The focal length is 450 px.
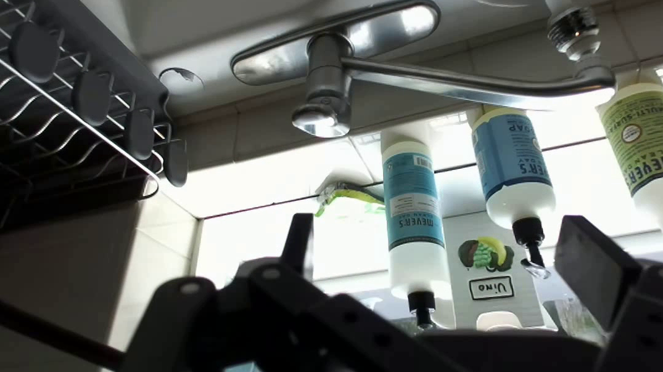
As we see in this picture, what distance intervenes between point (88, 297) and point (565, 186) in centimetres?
63.1

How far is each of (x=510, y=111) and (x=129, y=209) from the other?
47.9 cm

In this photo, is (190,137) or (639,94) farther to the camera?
(190,137)

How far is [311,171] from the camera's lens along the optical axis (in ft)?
1.950

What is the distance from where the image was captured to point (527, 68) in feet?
1.589

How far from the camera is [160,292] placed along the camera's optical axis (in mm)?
108

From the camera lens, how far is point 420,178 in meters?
0.507

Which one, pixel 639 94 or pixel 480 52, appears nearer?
pixel 639 94

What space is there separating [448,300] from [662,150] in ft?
1.035

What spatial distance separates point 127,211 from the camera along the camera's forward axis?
1.951 ft

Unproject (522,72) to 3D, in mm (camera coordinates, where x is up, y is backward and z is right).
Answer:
(124, -484, 208)

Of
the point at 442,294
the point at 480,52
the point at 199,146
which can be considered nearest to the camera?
the point at 442,294

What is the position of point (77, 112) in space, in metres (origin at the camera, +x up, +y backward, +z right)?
(0.068, -0.422, -0.232)

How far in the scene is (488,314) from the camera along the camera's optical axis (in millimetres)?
607

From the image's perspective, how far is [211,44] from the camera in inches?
20.56

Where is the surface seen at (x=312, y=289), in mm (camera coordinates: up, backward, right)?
(-25, -108, -5)

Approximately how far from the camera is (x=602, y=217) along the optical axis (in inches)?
26.99

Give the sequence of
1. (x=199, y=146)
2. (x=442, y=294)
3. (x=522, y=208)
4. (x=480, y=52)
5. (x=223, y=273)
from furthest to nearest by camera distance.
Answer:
(x=223, y=273)
(x=199, y=146)
(x=480, y=52)
(x=442, y=294)
(x=522, y=208)

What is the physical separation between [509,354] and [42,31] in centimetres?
46.4

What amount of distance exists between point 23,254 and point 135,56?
13.31 inches

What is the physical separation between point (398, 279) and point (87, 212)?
43.1 centimetres

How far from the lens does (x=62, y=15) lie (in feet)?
1.453
